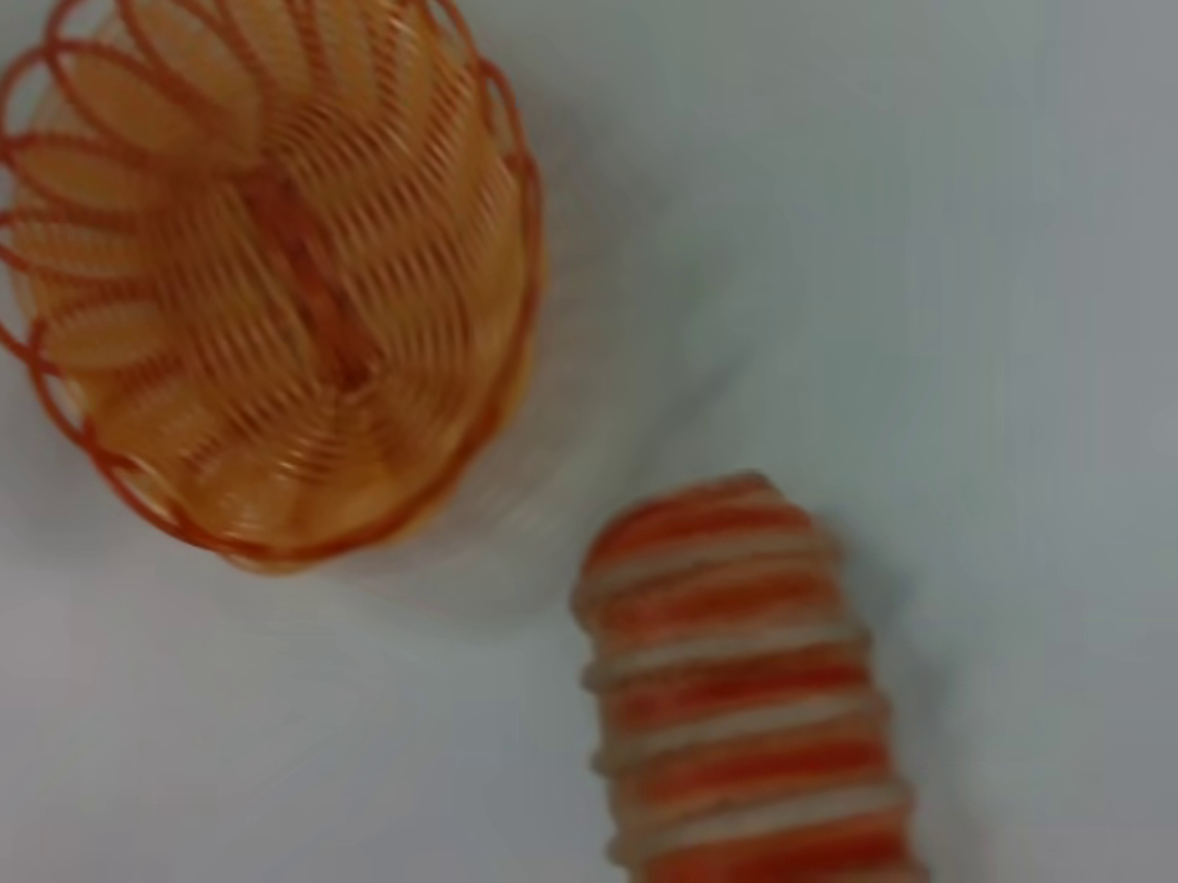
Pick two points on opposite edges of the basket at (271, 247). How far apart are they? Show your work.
Real span ≈ 13.4 cm
Edge pixels: (13, 286), (542, 286)
Span in the image = 542 - 13 = 529 px
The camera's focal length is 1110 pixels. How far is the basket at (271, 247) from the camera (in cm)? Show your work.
Depth = focal length · real span / span in the image = 1110 · 13.4 / 529 = 28.1 cm
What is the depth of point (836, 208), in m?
0.297
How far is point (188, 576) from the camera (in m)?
0.291
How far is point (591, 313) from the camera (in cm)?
29.8
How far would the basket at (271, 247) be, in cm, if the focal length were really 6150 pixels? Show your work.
Depth = focal length · real span / span in the image = 6150 · 13.4 / 529 = 155.8 cm
